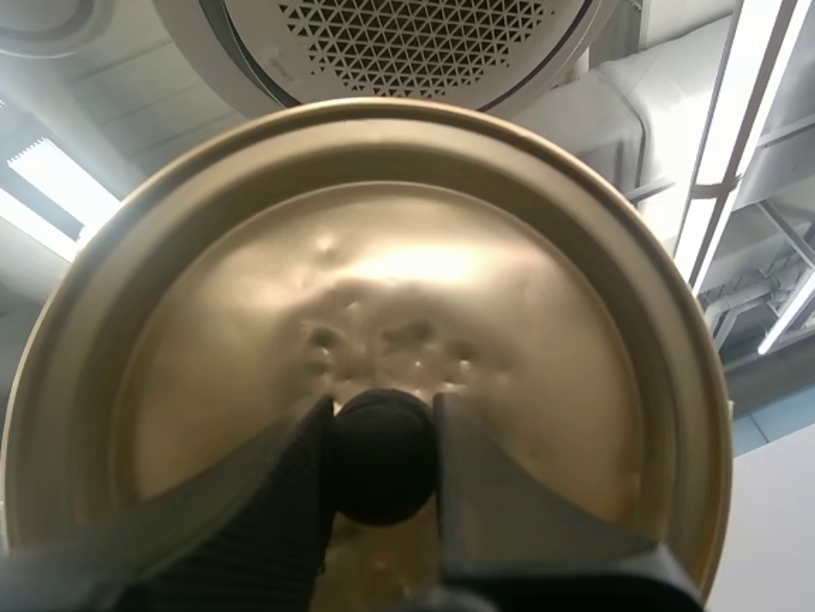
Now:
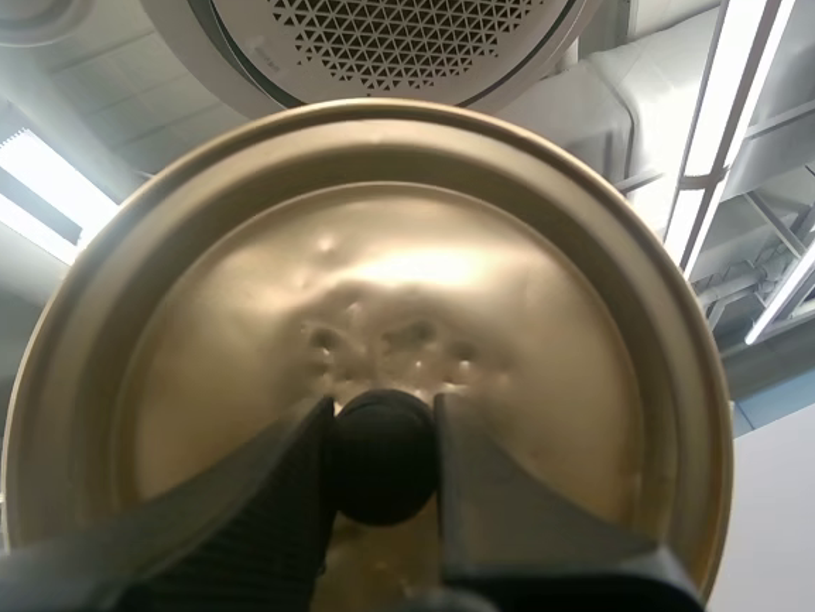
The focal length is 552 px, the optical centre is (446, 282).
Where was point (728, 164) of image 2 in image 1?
[740, 173]
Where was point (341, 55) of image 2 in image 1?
[353, 65]
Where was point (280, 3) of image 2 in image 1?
[294, 14]
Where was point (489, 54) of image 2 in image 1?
[500, 64]
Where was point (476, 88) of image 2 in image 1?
[487, 97]
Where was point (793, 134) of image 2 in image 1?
[806, 143]
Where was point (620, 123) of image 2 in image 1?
[631, 132]
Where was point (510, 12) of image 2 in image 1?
[522, 22]
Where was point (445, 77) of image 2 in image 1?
[457, 86]
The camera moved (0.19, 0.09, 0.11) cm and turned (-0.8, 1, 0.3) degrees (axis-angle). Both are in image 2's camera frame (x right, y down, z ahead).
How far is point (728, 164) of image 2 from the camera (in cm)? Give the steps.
Match in image 1: (740, 173)
Lens distortion: small
With the camera's turn undone = (740, 173) rotated by (0.8, -1, -0.3) degrees = (728, 164)
Disparity in x = 728 - 728 = 0 px, too small to triangulate
Depth by eye ≈ 184.6 cm
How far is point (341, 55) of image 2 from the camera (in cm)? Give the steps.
Match in image 1: (353, 65)
Lens distortion: small
With the camera's turn undone = (353, 65) rotated by (0.8, -1, -0.3) degrees = (341, 56)
Disparity in y = 56 - 55 = 1 px, too small to triangulate
Depth by eye ≈ 100.2 cm
